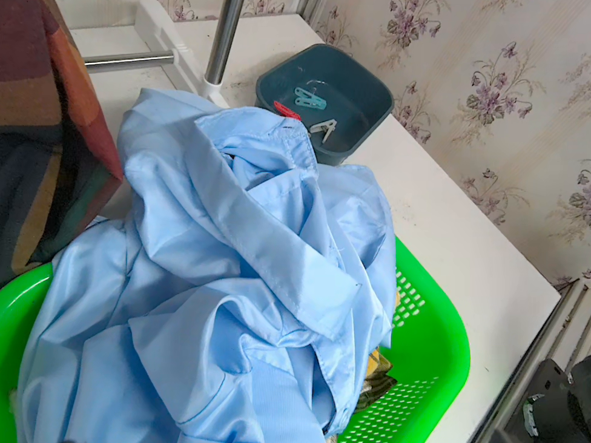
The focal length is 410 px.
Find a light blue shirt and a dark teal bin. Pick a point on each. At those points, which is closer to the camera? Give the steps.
Light blue shirt: pixel (212, 320), depth ≈ 21.5 cm
Dark teal bin: pixel (321, 71), depth ≈ 70.5 cm
Compare the depths: 21.5 < 70.5
Answer: light blue shirt
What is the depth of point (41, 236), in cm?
28.8
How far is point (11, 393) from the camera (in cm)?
25.4
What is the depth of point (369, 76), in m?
0.689
